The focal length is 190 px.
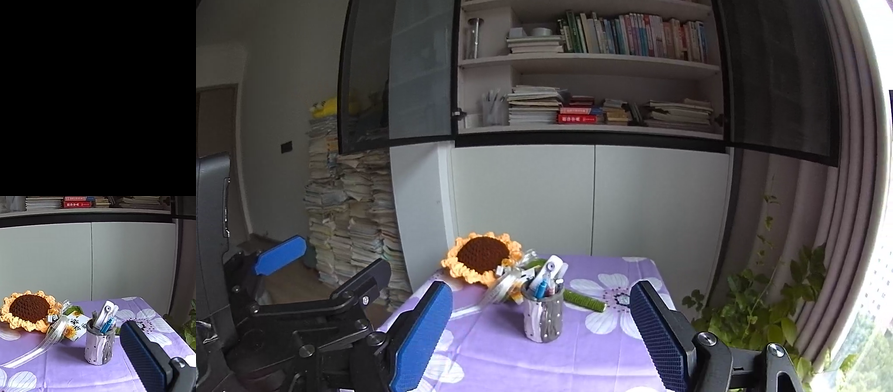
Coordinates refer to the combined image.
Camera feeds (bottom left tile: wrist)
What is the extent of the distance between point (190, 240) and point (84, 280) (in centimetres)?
67.4

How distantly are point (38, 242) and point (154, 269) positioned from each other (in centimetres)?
65.8

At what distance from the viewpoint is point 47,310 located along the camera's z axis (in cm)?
59.0

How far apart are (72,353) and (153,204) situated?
3.200ft

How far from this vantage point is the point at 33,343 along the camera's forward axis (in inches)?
19.83

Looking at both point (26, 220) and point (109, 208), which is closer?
point (26, 220)

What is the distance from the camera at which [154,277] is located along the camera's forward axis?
1073 mm

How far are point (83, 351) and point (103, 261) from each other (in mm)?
557

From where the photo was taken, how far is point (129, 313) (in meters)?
0.69

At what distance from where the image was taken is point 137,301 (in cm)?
78.8

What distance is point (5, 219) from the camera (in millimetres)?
755

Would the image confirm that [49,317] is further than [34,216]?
No

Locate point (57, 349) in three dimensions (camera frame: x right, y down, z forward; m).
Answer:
(-0.103, 0.152, 0.492)

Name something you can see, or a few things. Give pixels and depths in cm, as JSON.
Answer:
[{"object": "ribbon", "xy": [33, 352], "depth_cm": 46.6}, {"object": "tabletop", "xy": [73, 390], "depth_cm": 36.5}]

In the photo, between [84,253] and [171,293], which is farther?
[171,293]

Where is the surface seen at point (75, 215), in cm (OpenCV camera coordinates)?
(-9.4, -37.1, 84.0)

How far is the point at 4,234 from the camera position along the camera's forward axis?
761 mm

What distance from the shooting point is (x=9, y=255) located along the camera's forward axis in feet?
2.64
